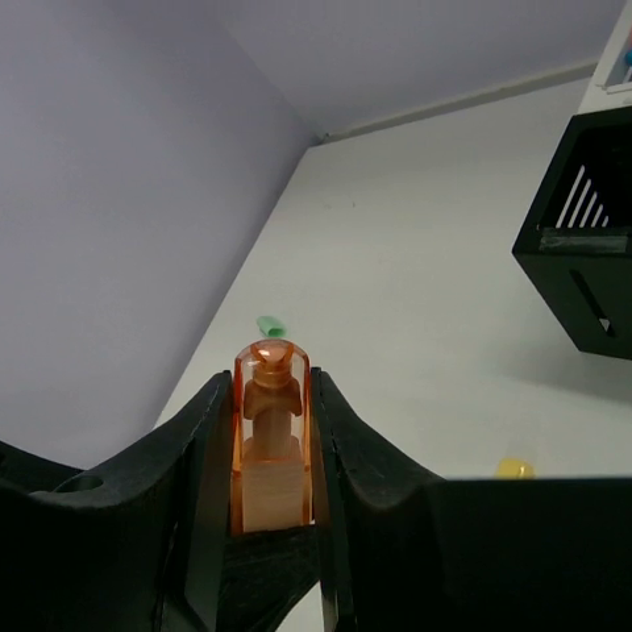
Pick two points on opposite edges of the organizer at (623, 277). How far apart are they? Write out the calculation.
Real span ≈ 15.8 cm
Opposite edges: (611, 109), (611, 354)
Span in pixels = 354 - 109 = 245 px
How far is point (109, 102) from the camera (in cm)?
66.9
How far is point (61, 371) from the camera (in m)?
0.662
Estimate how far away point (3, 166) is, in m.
0.601
